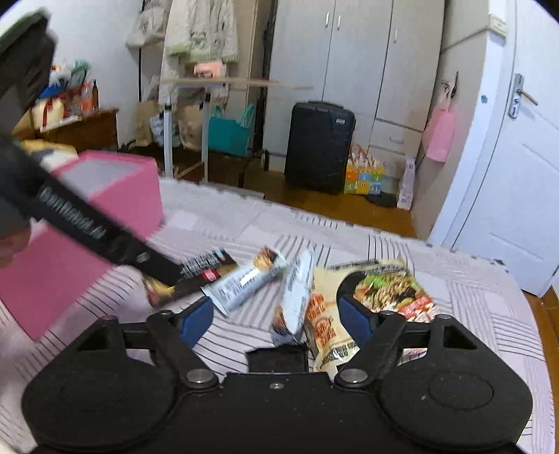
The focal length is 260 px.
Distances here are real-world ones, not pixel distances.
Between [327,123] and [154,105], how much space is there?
1157mm

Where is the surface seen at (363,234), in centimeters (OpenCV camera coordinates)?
(15.8, -1.4, 45.3)

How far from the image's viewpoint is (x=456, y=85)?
91.8cm

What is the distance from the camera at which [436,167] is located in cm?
117.5

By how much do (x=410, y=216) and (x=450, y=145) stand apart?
0.601 metres

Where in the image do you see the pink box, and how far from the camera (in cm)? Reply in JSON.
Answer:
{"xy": [136, 188], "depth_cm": 32.0}

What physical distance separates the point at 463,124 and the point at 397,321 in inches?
49.46

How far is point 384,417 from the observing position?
4.2cm

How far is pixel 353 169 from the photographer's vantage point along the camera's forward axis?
1555mm

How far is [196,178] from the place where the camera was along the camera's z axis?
1326 millimetres

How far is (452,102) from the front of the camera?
977mm

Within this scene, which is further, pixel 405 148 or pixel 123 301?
pixel 405 148

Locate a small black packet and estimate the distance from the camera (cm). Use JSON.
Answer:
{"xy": [277, 359], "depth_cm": 21.8}

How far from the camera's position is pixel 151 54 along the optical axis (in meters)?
1.389

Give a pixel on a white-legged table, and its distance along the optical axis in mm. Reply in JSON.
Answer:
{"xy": [220, 81], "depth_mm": 781}

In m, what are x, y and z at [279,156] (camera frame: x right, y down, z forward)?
(0.025, -0.586, 1.723)

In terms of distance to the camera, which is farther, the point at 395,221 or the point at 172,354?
the point at 395,221

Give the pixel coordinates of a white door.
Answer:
(524, 195)

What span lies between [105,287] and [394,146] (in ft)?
5.706

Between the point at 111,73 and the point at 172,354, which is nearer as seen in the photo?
the point at 172,354

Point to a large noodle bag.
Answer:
(370, 304)

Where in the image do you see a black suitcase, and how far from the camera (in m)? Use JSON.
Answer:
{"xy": [318, 147], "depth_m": 1.416}

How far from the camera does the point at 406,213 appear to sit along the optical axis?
154.6 centimetres
